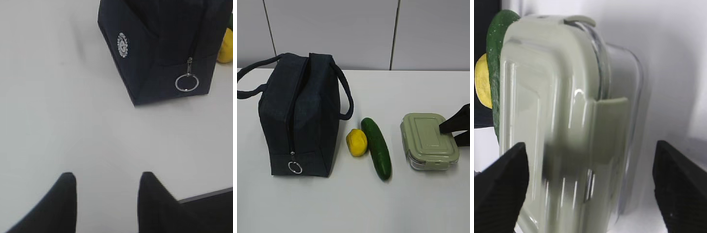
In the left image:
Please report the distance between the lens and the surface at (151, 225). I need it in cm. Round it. about 10 centimeters
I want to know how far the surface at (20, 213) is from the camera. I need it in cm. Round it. about 27 centimeters
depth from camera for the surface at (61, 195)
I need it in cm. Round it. about 10 centimeters
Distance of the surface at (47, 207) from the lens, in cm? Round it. about 9 centimeters
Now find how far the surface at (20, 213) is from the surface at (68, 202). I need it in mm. about 197 millimeters
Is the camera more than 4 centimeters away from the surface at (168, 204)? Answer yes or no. yes
